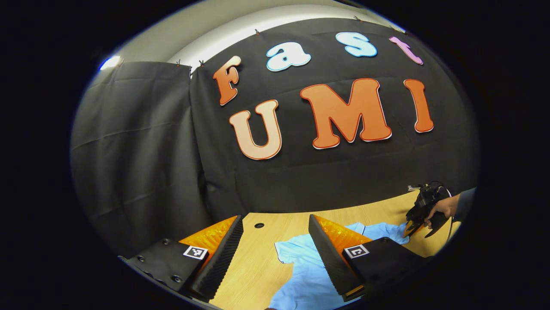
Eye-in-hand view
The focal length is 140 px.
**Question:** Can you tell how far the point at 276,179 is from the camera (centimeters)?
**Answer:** 71.6

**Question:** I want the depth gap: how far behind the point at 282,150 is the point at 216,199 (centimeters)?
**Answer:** 15.6

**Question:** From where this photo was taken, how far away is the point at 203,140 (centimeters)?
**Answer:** 82.1

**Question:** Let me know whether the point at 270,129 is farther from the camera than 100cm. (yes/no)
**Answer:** no

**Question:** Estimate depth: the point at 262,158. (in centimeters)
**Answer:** 70.4

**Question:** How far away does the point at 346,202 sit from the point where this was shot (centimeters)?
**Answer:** 60.4

